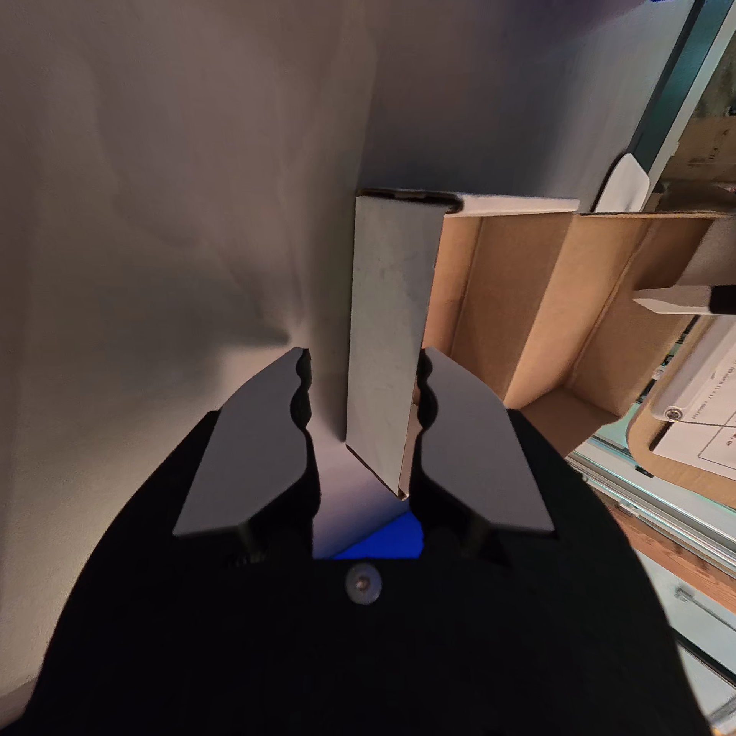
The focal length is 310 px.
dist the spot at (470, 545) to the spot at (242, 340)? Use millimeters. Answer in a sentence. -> Measured in 3D, the distance from the spot at (470, 545) to the spot at (242, 340) is 111 mm.
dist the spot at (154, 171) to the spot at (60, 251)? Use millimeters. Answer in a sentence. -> Measured in 3D, the distance from the spot at (154, 171) to the spot at (60, 251) is 34 mm.
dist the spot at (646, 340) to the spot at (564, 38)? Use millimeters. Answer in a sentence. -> Measured in 3D, the distance from the spot at (646, 340) to the spot at (564, 38) is 200 mm.
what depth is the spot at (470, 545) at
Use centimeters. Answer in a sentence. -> Looking through the camera, the spot at (470, 545) is about 6.6 cm away.
